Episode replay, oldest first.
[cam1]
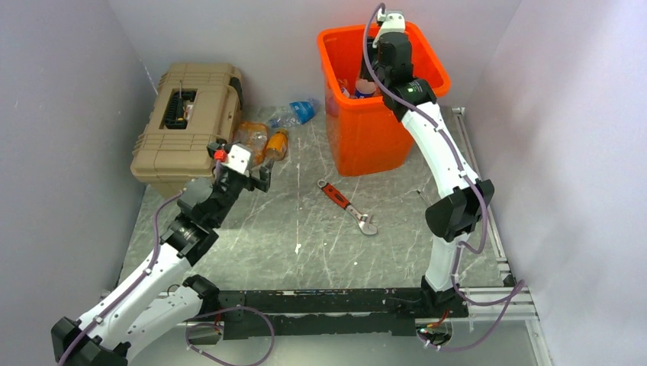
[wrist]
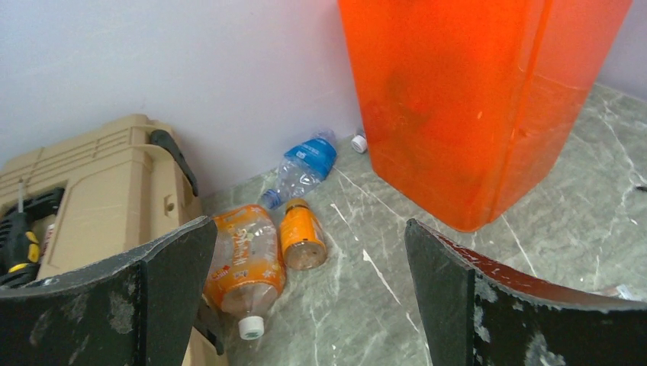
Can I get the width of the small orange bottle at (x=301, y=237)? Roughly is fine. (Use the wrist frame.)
6 centimeters wide.

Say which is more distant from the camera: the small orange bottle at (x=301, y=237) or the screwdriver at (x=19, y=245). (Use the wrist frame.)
the small orange bottle

